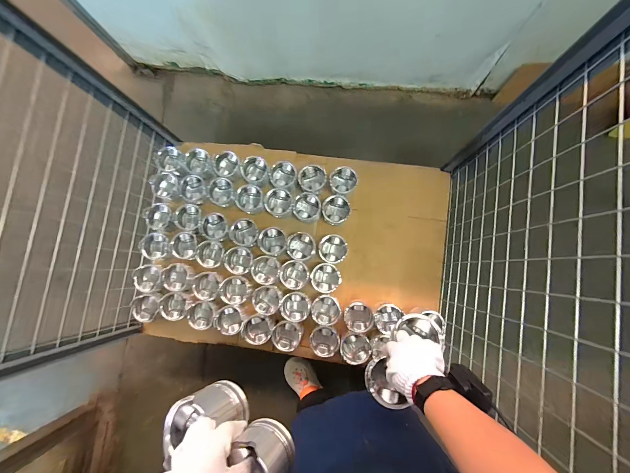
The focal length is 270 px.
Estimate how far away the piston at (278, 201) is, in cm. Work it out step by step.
Endpoints: (278, 188), (278, 217)
Real size ≈ 9.9 cm
Apparent size = 217 - 188 = 29 px
Depth = focal length * real size / apparent size = 270 * 9.9 / 29 = 92.2 cm
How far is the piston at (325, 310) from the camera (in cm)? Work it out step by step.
Endpoints: (326, 294), (326, 326)
Real size ≈ 10.1 cm
Apparent size = 326 - 294 = 32 px
Depth = focal length * real size / apparent size = 270 * 10.1 / 32 = 85.2 cm
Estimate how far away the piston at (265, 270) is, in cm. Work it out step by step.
Endpoints: (250, 270), (279, 270)
Real size ≈ 9.6 cm
Apparent size = 279 - 250 = 29 px
Depth = focal length * real size / apparent size = 270 * 9.6 / 29 = 89.4 cm
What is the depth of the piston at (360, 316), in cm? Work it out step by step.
Endpoints: (358, 301), (358, 333)
Real size ≈ 10.1 cm
Apparent size = 333 - 301 = 32 px
Depth = focal length * real size / apparent size = 270 * 10.1 / 32 = 85.2 cm
